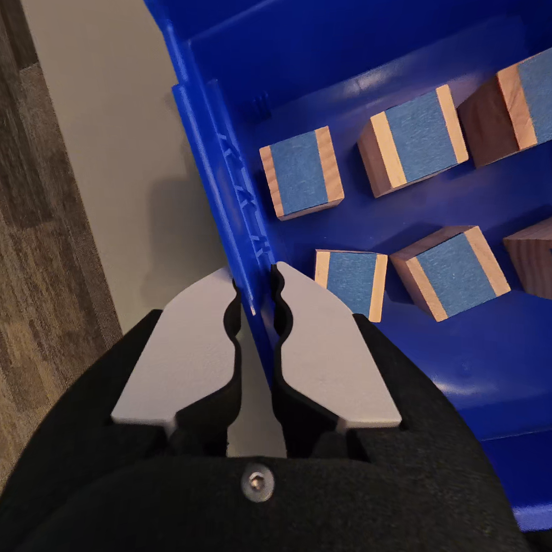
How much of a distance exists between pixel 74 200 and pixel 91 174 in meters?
0.98

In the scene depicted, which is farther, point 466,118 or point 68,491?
point 466,118

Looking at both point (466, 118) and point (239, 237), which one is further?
point (466, 118)

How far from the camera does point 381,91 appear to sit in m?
0.18

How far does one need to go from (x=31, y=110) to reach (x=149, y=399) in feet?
4.47

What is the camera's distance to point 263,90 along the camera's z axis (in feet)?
0.56

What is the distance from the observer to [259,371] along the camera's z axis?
0.22 metres

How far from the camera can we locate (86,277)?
1015 mm

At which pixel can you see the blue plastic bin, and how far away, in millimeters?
(344,53), 164 millimeters

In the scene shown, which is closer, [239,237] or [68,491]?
[68,491]

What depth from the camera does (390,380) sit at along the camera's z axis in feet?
0.24

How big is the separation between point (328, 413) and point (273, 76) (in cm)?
17.3

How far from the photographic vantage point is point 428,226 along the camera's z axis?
0.624ft

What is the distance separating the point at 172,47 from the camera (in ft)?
0.37

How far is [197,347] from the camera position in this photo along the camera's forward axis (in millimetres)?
80

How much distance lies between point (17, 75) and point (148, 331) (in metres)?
1.41

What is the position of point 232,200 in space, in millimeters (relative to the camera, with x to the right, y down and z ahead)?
(-19, -32, 124)

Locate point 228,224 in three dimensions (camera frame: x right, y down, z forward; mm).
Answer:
(-19, -20, 110)
